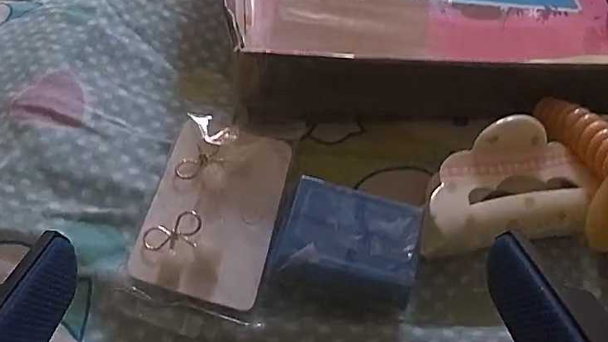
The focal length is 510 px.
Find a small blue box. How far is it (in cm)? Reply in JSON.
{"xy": [346, 239], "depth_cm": 14.4}
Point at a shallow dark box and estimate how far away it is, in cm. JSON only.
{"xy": [495, 90], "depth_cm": 18.9}
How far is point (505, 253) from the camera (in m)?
0.10
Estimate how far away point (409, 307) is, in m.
0.15
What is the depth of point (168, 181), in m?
0.17
